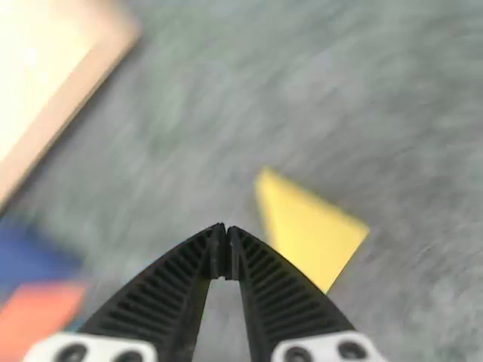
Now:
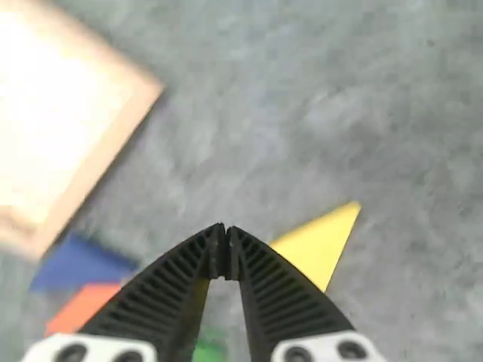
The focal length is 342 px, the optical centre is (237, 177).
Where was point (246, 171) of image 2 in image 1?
[214, 146]
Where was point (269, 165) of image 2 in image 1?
[239, 140]
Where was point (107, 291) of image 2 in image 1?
[47, 292]
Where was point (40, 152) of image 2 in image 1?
out of view
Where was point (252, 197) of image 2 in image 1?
[220, 178]
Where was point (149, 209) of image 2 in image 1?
[101, 191]
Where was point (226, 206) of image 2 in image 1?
[191, 187]
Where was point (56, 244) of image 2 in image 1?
out of view
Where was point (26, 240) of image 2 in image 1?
out of view
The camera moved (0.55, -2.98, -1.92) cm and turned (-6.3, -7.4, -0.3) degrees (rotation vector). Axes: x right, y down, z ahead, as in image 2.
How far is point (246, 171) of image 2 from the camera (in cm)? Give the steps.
Same point in image 1: (214, 146)
Lens distortion: small
Corrected for the turn = (214, 146) rotated by (6.3, 7.4, 0.3) degrees = (259, 108)
Disparity in y = 108 - 171 = -63 px
Pixels from centre = 108 - 177 = -69 px
Depth = (focal length · move down - pixels from centre · move ahead) / disparity = (342 · (-2.98) - (-69) · (-1.92)) / (-63) = (-1019.16 - 132.48) / (-63) = -1151.64 / (-63) = 18.3 cm
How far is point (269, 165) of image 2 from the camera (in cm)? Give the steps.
Same point in image 1: (239, 140)
Lens distortion: small
Corrected for the turn = (239, 140) rotated by (6.3, 7.4, 0.3) degrees = (284, 101)
Disparity in y = 101 - 165 = -64 px
Pixels from centre = 101 - 177 = -76 px
Depth = (focal length · move down - pixels from centre · move ahead) / disparity = (342 · (-2.98) - (-76) · (-1.92)) / (-64) = (-1019.16 - 145.92) / (-64) = -1165.08 / (-64) = 18.2 cm
